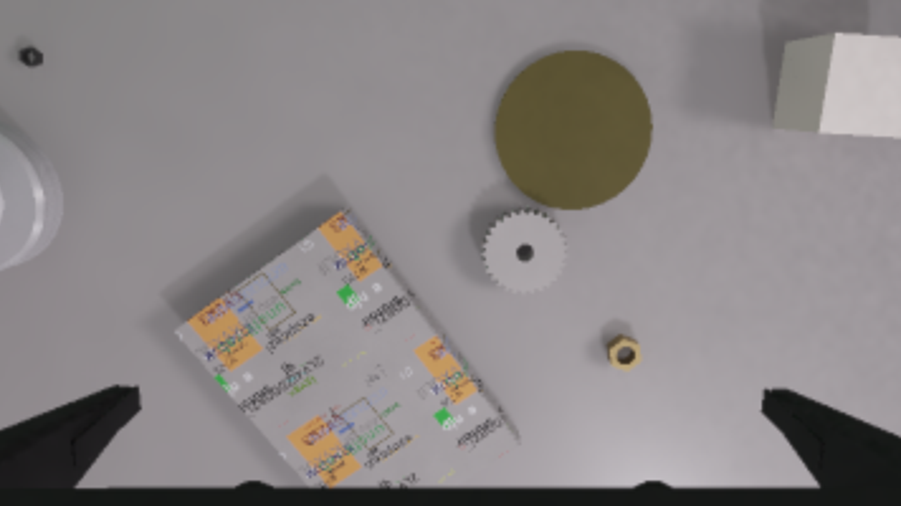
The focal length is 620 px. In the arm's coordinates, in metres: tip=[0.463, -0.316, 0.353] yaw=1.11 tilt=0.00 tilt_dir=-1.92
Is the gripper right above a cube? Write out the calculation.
Cube: pixel (851, 84)
Spot straight below the gripper: (461, 185)
Offset right in the picture ≈ 0.202 m
Offset up in the picture ≈ 0.063 m
Picture right, in the arm's axes = (cos(yaw), sin(yaw)) = (cos(1.11), sin(1.11)) = (0.445, 0.896)
Picture up, in the arm's axes = (-sin(yaw), cos(yaw)) = (-0.896, 0.445)
Move = offset right · picture right + offset up · picture up = 0.202 · (0.445, 0.896) + 0.063 · (-0.896, 0.445) = (0.033, 0.209) m
New position = tip + move = (0.463, -0.316) + (0.033, 0.209) = (0.496, -0.107) m
Distance to move = √(0.033² + 0.209²) = 0.212 m
Lined up (within 0.02 m)? 0.212 ≥ 0.02, so no
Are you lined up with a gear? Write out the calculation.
Gear: pixel (515, 236)
Spot straight below the gripper: (461, 185)
Offset right in the picture ≈ 0.033 m
Offset up in the picture ≈ -0.028 m
Picture right, in the arm's axes = (cos(yaw), sin(yaw)) = (cos(1.11), sin(1.11)) = (0.445, 0.896)
Picture up, in the arm's axes = (-sin(yaw), cos(yaw)) = (-0.896, 0.445)
Move = offset right · picture right + offset up · picture up = 0.033 · (0.445, 0.896) + (-0.028) · (-0.896, 0.445) = (0.040, 0.017) m
New position = tip + move = (0.463, -0.316) + (0.040, 0.017) = (0.503, -0.299) m
Distance to move = √(0.040² + 0.017²) = 0.043 m
Lined up (within 0.02 m)? 0.043 ≥ 0.02, so no
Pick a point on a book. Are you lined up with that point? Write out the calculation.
Book: pixel (350, 368)
Spot straight below the gripper: (461, 185)
Offset right in the picture ≈ -0.066 m
Offset up in the picture ≈ -0.112 m
Picture right, in the arm's axes = (cos(yaw), sin(yaw)) = (cos(1.11), sin(1.11)) = (0.445, 0.896)
Picture up, in the arm's axes = (-sin(yaw), cos(yaw)) = (-0.896, 0.445)
Move = offset right · picture right + offset up · picture up = -0.066 · (0.445, 0.896) + (-0.112) · (-0.896, 0.445) = (0.071, -0.109) m
New position = tip + move = (0.463, -0.316) + (0.071, -0.109) = (0.534, -0.425) m
Distance to move = √(0.071² + (-0.109)²) = 0.130 m
Lined up (within 0.02 m)? 0.130 ≥ 0.02, so no
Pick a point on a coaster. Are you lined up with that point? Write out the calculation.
Coaster: pixel (573, 130)
Spot straight below the gripper: (461, 185)
Offset right in the picture ≈ 0.066 m
Offset up in the picture ≈ 0.035 m
Picture right, in the arm's axes = (cos(yaw), sin(yaw)) = (cos(1.11), sin(1.11)) = (0.445, 0.896)
Picture up, in the arm's axes = (-sin(yaw), cos(yaw)) = (-0.896, 0.445)
Move = offset right · picture right + offset up · picture up = 0.066 · (0.445, 0.896) + 0.035 · (-0.896, 0.445) = (-0.002, 0.075) m
New position = tip + move = (0.463, -0.316) + (-0.002, 0.075) = (0.461, -0.241) m
Distance to move = √((-0.002)² + 0.075²) = 0.075 m
Lined up (within 0.02 m)? 0.075 ≥ 0.02, so no
